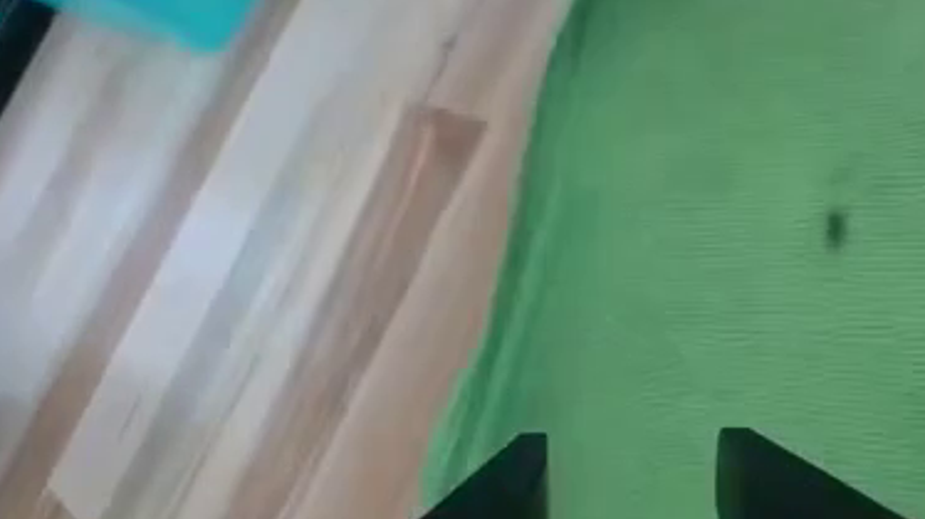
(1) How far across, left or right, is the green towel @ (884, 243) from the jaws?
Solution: Right: 5.8 centimetres
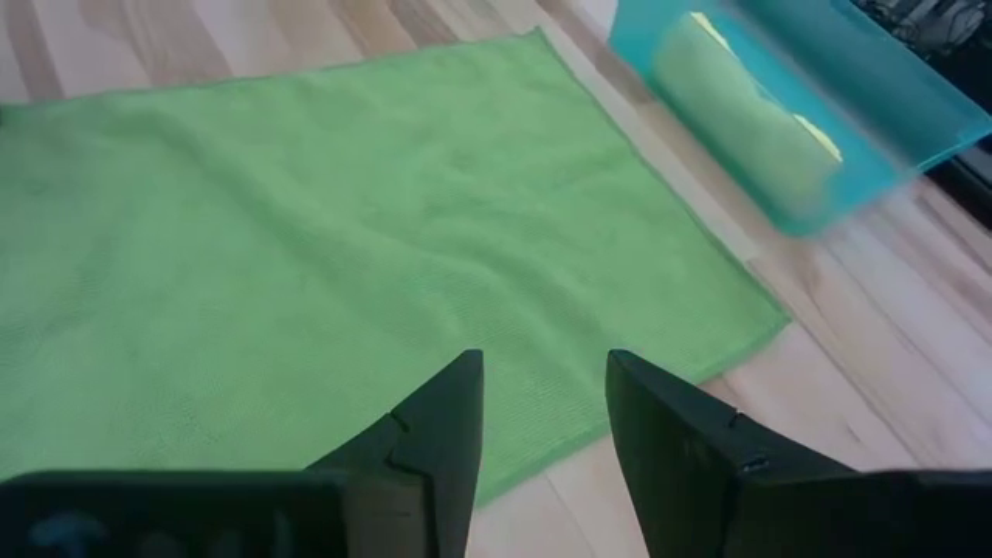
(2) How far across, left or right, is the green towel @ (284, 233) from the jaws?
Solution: Left: 13.0 centimetres
